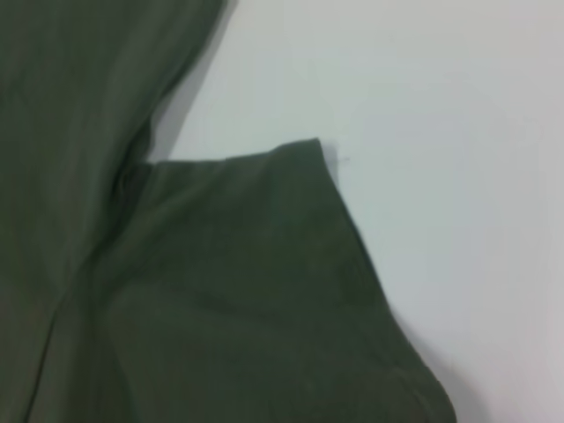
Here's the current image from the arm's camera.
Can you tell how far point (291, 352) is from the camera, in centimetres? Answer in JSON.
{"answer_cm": 23.9}

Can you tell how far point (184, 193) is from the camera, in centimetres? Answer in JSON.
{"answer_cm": 26.8}

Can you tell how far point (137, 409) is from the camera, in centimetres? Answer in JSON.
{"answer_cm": 23.3}

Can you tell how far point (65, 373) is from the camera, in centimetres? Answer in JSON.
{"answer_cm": 23.3}

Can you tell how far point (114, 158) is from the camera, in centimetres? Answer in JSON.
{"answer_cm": 27.1}

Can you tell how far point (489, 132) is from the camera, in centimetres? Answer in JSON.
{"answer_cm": 28.7}

